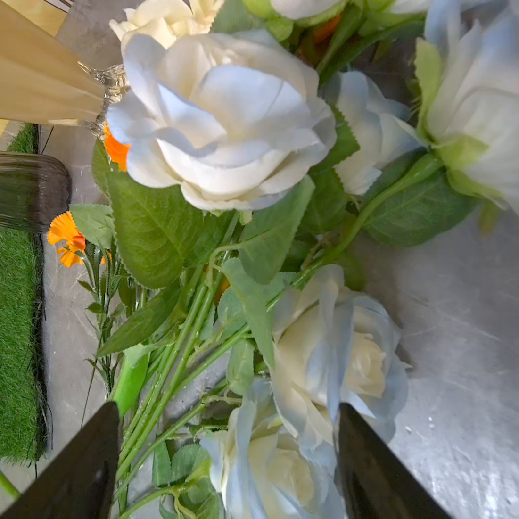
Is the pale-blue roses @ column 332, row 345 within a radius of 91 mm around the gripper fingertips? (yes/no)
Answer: yes
